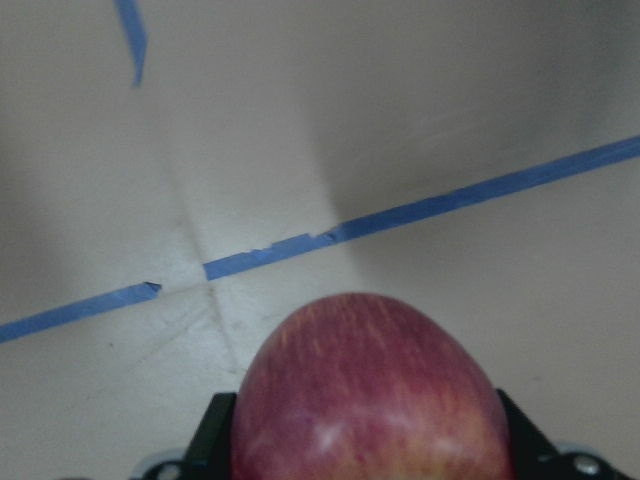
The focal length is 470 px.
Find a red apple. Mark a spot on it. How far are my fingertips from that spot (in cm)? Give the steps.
Where the fingertips would meet: pixel (356, 407), depth ≈ 16.0 cm
Red apple: pixel (358, 390), depth ≈ 12.3 cm
Ahead = object depth - fingertip depth = 12.3 - 16.0 = -3.7 cm
Right of the fingertips ≈ -0.2 cm
Down from the fingertips ≈ -1.8 cm
Total distance = √(ahead² + right² + down²) = √((-3.7)² + (-0.2)² + (-1.8)²) = 4.1 cm
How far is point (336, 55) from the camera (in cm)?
22.1
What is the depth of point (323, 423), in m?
0.12
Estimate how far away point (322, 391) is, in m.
0.12
